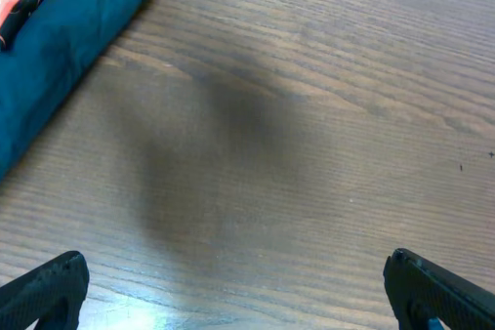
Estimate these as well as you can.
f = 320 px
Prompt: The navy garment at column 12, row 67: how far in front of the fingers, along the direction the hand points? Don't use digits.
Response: Twelve centimetres.

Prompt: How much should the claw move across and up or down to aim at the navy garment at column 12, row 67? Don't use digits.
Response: Left thirteen centimetres, then up four centimetres.

